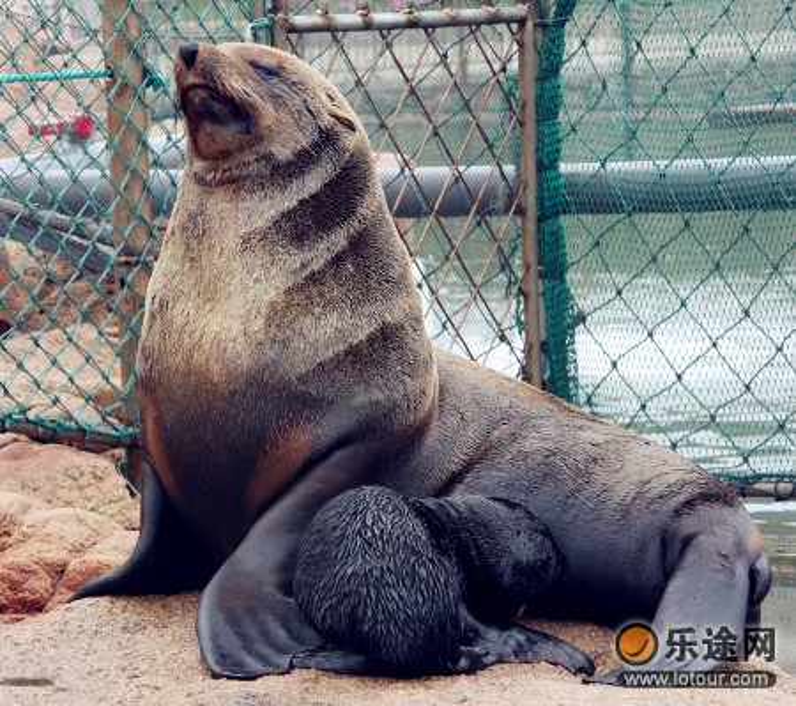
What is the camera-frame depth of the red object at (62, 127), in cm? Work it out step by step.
Edge pixels: (28, 131), (94, 126)
Real size parallel to the image plane ≈ 28.9 cm
Size in the image = sqrt((94 - 28)^2 + (131 - 126)^2) = 66 px
Focal length ≈ 3300 px
Distance = focal length * real size / size in the image = 3300 * 28.9 / 66 = 1445.0 cm
